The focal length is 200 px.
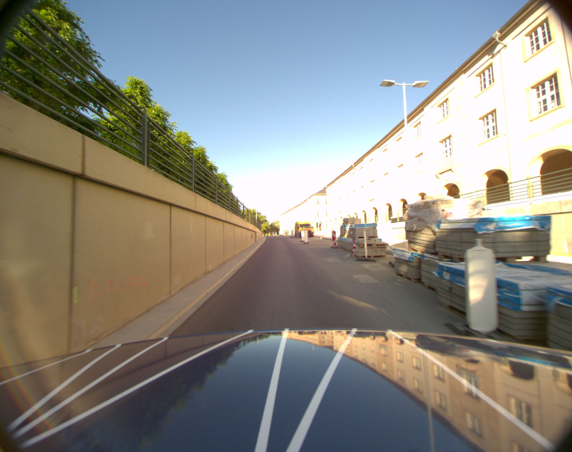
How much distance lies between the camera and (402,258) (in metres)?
5.36

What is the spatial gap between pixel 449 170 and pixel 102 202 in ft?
80.1

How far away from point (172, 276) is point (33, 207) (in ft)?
8.84

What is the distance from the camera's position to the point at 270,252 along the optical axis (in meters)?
13.4

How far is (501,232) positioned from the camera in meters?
3.18

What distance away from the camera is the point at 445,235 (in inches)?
151

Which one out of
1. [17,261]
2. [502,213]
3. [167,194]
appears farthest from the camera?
[502,213]

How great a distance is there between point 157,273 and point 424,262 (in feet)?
18.7

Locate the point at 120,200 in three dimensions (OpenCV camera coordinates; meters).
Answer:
(-2.48, -0.42, 3.00)

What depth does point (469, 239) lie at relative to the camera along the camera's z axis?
3.37 metres

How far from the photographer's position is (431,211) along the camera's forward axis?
436 centimetres

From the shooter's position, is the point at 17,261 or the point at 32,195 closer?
the point at 17,261

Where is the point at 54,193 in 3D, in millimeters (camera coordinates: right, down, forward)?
(-2565, -378, 2212)

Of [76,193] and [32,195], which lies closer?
[32,195]

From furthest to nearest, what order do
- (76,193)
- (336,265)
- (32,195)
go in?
(336,265), (76,193), (32,195)

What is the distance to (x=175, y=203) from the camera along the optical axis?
4.50 metres

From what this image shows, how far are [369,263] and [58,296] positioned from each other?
839 centimetres

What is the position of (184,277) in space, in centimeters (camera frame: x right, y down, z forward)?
(-254, 121, 499)

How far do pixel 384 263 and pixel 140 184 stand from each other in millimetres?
8374

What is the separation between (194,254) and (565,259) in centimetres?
1311

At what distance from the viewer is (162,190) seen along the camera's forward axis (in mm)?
4036

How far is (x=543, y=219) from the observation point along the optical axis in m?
8.62

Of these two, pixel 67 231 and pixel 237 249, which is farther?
pixel 237 249
